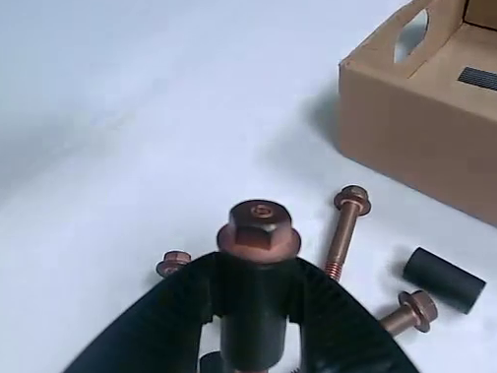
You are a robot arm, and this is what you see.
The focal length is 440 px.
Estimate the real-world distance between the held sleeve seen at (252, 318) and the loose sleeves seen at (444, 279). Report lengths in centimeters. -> Roughly 12 centimeters in a straight line.
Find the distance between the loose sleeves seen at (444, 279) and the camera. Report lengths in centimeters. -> Looks like 20 centimeters.
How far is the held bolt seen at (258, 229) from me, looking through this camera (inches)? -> Roughly 4 inches.
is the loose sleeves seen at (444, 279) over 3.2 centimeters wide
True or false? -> False
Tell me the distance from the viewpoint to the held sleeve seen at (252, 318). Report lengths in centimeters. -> I'd say 12 centimeters.
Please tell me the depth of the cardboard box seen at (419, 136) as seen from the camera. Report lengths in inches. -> Somewhere near 9 inches.
